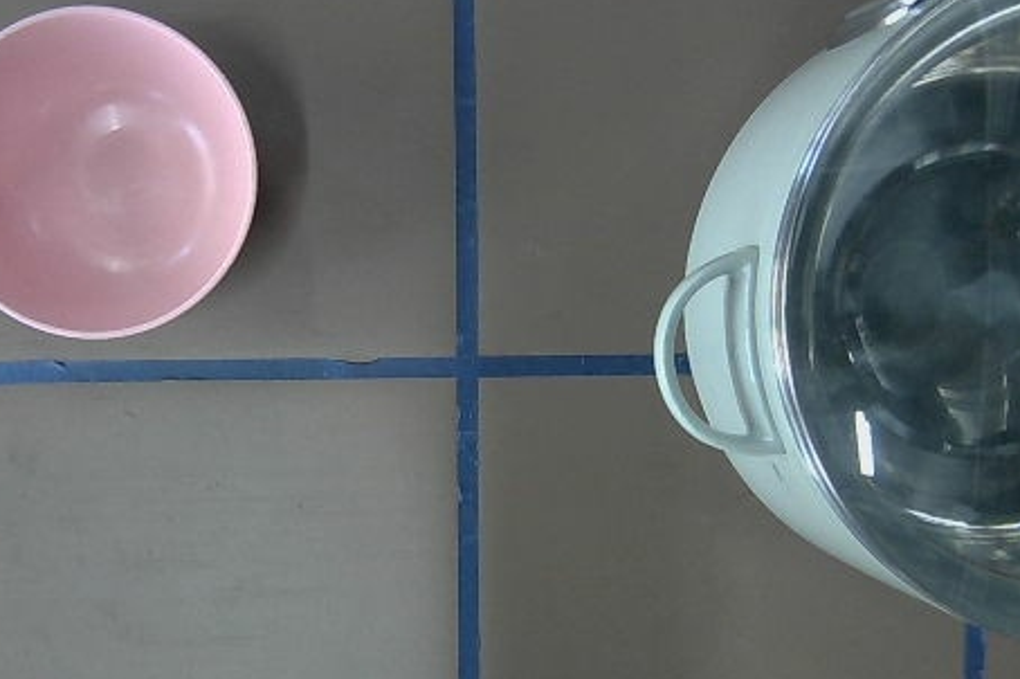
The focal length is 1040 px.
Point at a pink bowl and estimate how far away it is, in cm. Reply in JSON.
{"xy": [88, 151], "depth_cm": 46.8}
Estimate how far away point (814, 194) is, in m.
0.354
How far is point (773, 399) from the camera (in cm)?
35.9
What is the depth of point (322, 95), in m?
0.477
